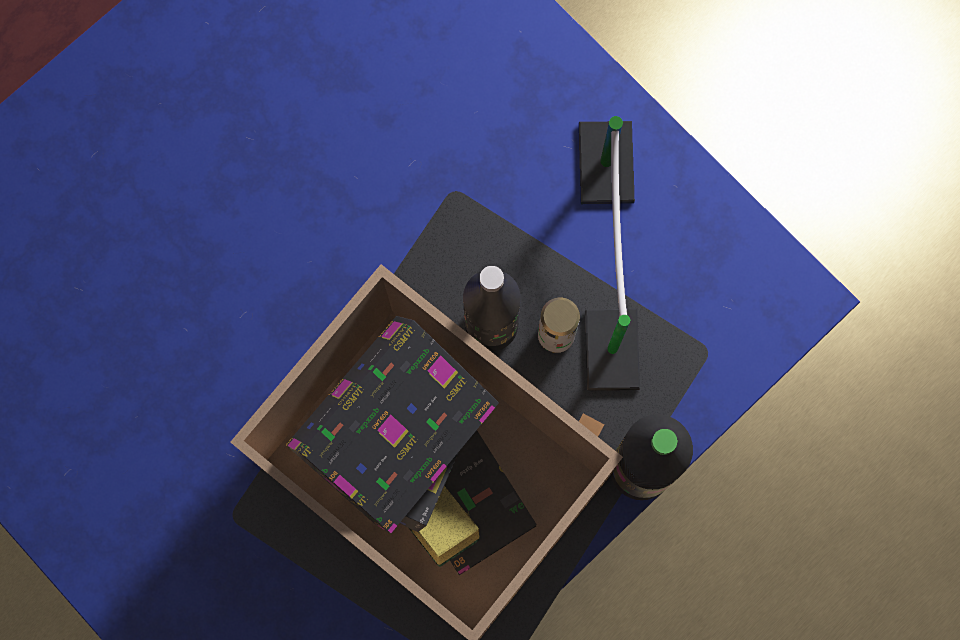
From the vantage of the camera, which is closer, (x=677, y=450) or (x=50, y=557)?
(x=677, y=450)

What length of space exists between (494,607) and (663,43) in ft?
5.167

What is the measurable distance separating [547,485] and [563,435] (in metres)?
0.125

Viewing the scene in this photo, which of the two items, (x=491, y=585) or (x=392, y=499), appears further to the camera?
(x=491, y=585)

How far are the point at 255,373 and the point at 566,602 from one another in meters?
0.982

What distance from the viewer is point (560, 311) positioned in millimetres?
2148

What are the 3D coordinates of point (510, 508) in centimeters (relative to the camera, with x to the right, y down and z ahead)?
(4.2, 26.0, 219.5)

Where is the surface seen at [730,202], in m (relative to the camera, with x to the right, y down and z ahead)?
(0.364, -0.171, 2.316)

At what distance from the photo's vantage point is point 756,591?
9.830 feet

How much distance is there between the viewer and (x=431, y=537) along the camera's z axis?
83.48 inches

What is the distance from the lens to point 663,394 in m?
2.260

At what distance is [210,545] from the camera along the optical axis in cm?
222.1

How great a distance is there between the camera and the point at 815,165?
316.3 cm

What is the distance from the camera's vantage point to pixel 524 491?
7.317 feet

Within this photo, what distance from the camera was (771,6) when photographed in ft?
10.599

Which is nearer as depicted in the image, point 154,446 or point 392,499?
point 392,499

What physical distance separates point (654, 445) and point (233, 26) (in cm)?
93.8
